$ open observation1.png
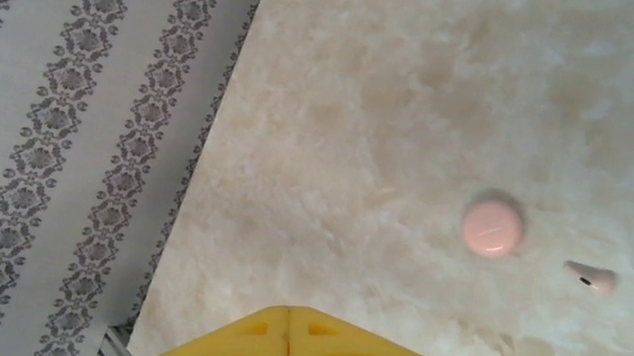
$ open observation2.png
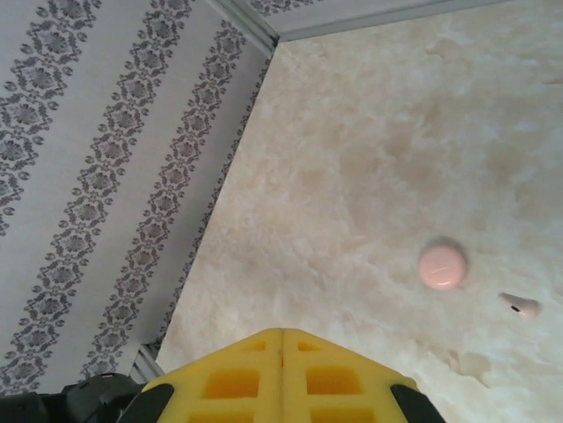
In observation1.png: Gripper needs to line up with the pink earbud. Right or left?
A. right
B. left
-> A
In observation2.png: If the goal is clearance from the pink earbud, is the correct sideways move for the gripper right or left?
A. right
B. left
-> B
